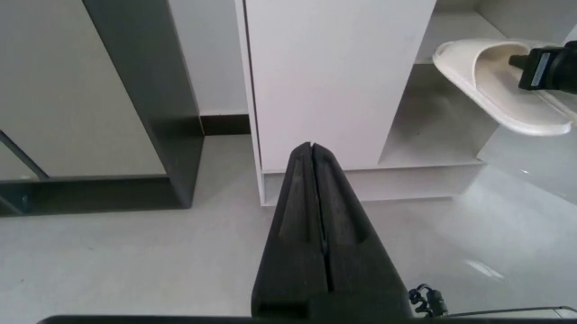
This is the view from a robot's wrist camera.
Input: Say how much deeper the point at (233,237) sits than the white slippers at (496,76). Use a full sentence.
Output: The distance from the camera to the point at (233,237) exceeds that to the white slippers at (496,76) by 280 mm.
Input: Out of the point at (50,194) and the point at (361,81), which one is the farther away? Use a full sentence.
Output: Of the two, the point at (50,194) and the point at (361,81), the farther is the point at (50,194).
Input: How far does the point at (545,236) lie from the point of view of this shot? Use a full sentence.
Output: The point at (545,236) has a depth from the camera of 674 mm.
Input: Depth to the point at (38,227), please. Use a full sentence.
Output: The point at (38,227) lies at roughly 678 mm from the camera.
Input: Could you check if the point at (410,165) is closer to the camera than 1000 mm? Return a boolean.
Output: true
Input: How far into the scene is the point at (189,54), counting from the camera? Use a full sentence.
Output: Looking through the camera, the point at (189,54) is about 695 mm away.
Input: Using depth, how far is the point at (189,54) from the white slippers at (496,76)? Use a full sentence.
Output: Taking depth into account, the point at (189,54) and the white slippers at (496,76) are 612 mm apart.
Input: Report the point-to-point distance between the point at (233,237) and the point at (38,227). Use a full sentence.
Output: The point at (233,237) and the point at (38,227) are 456 mm apart.
